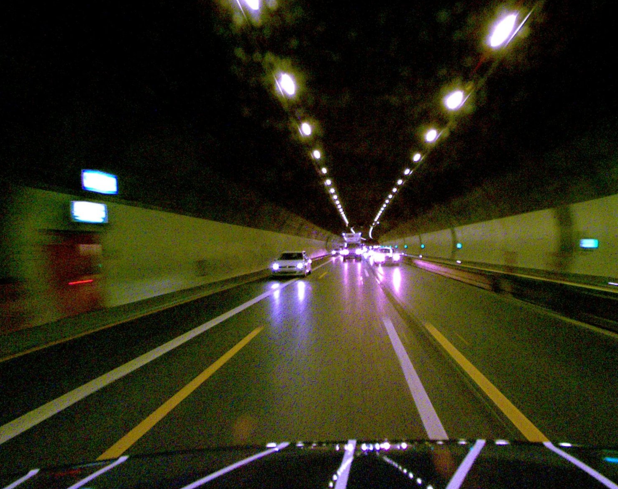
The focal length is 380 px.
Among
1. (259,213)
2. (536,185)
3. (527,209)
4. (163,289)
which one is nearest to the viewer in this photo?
(163,289)

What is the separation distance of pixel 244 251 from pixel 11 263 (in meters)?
16.5

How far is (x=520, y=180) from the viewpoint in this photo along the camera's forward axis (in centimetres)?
1821

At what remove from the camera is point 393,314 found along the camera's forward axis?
8.92 meters

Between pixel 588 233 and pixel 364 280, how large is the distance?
978 centimetres

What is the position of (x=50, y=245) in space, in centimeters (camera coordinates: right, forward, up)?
(-597, 978, -4)

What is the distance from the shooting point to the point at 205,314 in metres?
10.6

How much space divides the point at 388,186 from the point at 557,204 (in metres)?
23.8

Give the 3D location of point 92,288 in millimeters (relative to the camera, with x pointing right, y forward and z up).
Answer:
(-5721, 11054, -1199)

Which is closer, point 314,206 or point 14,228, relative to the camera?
point 14,228

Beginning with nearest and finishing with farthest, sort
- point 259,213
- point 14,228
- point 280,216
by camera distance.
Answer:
point 14,228 → point 259,213 → point 280,216

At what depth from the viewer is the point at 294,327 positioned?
26.9 ft

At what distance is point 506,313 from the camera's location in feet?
27.9

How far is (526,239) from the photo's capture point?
20366mm

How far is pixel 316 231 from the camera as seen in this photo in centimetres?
5924

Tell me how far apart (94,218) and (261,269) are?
1831 cm

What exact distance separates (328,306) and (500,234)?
18.5 metres

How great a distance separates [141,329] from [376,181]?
31.7 m

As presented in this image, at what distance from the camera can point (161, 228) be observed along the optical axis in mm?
14617

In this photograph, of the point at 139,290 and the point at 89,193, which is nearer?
the point at 89,193

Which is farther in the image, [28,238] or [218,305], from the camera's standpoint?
[218,305]

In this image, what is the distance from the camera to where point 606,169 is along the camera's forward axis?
12.2 meters

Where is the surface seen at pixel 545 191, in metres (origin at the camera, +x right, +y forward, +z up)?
(11.25, 16.79, 2.50)
